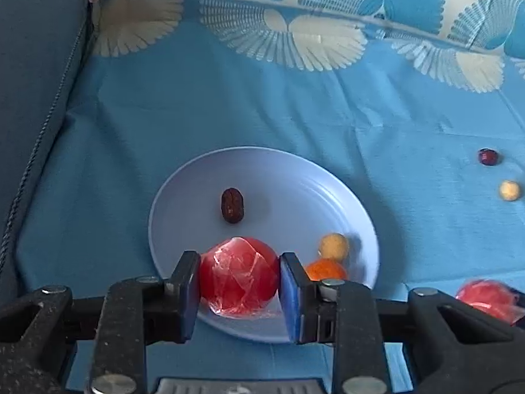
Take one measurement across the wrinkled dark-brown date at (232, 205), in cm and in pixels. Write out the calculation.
Physical size ≈ 3.2 cm
Edge pixels: (232, 187), (232, 223)
Apparent size = 223 - 187 = 36 px
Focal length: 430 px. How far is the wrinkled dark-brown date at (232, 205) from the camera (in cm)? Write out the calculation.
Distance from the camera = focal length · physical size / apparent size = 430 · 3.2 / 36 = 38.2 cm
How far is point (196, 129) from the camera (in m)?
0.467
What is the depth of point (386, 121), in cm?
53.3
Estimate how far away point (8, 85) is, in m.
0.319
